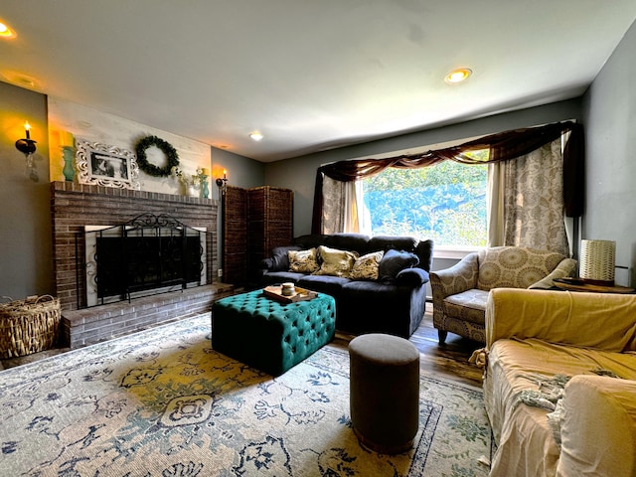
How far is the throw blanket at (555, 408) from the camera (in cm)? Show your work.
Edge pixels: (616, 374), (555, 442)
Actual size ≈ 33.8 cm
Size in the image = √((616 − 555)² + (442 − 374)²) = 91 px
Focal length ≈ 260 px
Distance = focal length × actual size / size in the image = 260 × 33.8 / 91 = 96.6 cm
